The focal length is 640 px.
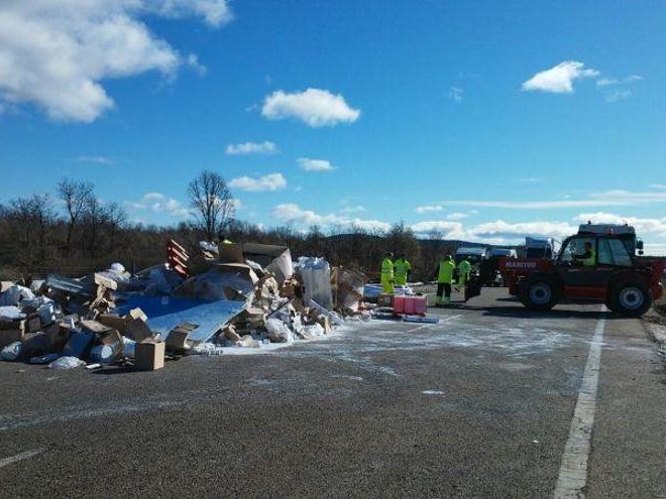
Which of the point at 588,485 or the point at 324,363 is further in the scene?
the point at 324,363

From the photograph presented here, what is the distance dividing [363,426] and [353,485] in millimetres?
1535

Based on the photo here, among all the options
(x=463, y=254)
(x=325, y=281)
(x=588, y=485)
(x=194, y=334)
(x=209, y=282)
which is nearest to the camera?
(x=588, y=485)

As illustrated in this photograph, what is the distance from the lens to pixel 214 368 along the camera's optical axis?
29.5 ft

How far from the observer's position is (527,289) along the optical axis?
815 inches

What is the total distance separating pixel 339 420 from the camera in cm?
620

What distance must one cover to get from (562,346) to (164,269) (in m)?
8.57

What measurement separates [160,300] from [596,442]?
913cm

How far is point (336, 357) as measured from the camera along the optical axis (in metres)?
10.2

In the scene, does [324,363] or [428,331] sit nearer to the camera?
[324,363]

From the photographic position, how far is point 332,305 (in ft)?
53.3

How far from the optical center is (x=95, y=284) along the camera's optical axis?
504 inches

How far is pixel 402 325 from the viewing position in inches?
610

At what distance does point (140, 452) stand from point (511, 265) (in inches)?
705

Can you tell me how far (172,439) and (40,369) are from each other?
4.27 meters

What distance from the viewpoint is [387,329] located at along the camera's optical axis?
1457 centimetres

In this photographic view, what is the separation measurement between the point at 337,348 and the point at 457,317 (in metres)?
7.62

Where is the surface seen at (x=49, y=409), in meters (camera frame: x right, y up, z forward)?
(-2.89, -1.64, 6.50)

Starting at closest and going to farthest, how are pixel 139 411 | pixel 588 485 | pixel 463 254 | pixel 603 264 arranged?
pixel 588 485 < pixel 139 411 < pixel 603 264 < pixel 463 254

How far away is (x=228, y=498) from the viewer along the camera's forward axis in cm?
417

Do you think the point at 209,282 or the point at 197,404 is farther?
the point at 209,282

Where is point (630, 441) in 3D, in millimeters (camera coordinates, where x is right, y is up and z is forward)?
(2670, -1724, 5760)

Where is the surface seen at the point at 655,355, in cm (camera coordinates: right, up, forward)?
(572, -188, 1138)
